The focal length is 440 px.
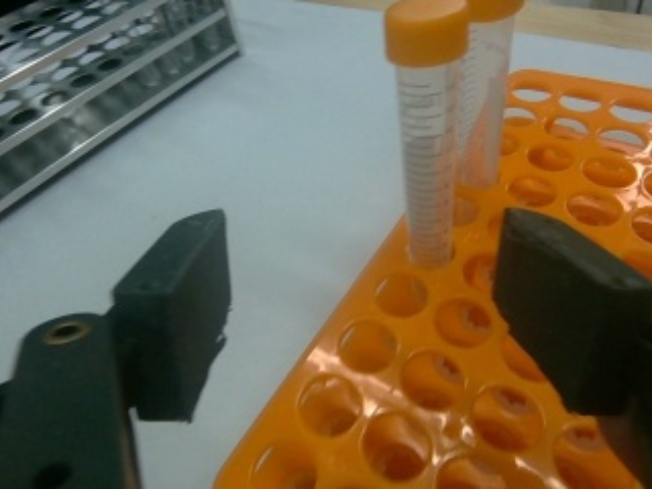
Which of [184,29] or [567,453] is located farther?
[184,29]

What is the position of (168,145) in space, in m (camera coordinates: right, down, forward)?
(-0.113, -0.071, 0.318)

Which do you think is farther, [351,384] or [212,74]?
[212,74]

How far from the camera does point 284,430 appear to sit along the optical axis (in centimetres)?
12.9

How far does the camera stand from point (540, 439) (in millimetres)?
117

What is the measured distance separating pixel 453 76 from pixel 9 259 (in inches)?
10.85

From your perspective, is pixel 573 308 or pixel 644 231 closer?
pixel 573 308

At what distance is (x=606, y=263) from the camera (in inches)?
2.85

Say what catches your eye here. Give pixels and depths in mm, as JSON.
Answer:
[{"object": "orange-capped tube", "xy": [430, 133], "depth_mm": 122}]

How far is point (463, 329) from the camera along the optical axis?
145 mm

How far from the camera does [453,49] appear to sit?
0.349 ft

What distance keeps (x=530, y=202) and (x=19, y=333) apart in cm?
25.4

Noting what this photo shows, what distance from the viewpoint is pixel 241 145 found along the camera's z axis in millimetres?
305

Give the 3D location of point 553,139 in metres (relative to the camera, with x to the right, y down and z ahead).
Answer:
(0.099, -0.046, 0.191)

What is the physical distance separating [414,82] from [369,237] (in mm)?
128

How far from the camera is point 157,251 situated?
83mm

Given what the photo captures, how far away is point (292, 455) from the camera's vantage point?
125mm

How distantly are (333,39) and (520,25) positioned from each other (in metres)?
0.171
